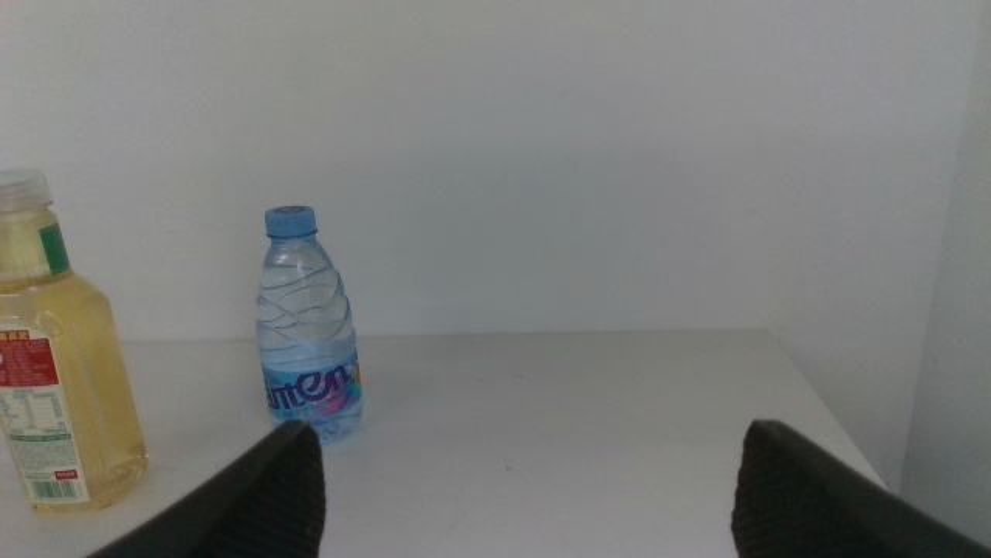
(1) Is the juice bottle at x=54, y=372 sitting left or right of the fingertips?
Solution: left
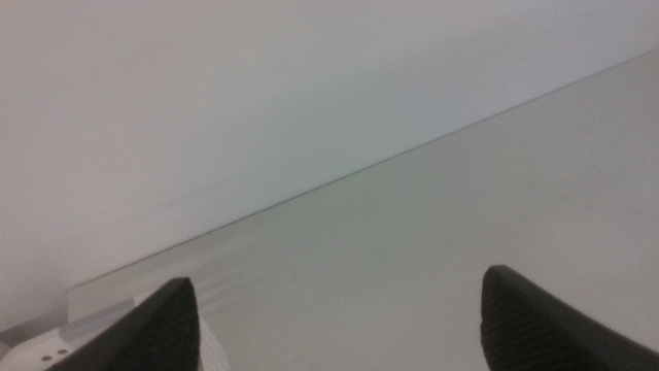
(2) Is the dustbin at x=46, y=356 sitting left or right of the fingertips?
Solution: left
